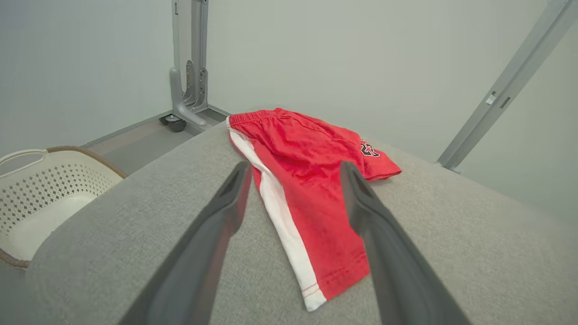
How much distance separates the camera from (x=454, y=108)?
0.647 metres

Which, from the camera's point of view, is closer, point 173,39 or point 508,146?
point 508,146

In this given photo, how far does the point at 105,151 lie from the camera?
822 mm

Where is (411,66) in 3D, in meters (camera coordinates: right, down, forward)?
(0.364, -0.263, 0.641)

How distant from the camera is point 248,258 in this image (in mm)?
215

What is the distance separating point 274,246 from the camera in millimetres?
229

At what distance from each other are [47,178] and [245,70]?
0.701 metres

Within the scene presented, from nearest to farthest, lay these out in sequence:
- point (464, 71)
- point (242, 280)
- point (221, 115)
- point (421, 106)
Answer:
point (242, 280)
point (464, 71)
point (421, 106)
point (221, 115)

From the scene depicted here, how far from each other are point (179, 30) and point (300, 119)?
2.184 feet

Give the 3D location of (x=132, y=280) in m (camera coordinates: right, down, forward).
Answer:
(-0.136, 0.111, 0.186)

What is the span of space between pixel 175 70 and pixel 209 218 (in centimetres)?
89.0

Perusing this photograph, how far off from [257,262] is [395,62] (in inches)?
26.87

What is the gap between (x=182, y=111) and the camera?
89.2 cm

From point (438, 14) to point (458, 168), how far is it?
1.602 feet

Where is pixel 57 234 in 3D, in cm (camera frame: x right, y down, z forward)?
(-22.0, 7.6, 19.7)

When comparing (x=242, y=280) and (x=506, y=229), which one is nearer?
(x=242, y=280)

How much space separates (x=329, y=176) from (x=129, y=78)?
734 mm

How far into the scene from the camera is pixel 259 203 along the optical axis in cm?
26.8

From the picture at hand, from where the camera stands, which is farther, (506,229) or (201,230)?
(506,229)

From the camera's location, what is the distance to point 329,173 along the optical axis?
31.0cm

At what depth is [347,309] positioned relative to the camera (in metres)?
0.196

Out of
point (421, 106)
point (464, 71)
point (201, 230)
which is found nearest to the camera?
point (201, 230)

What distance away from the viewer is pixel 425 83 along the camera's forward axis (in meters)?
0.648
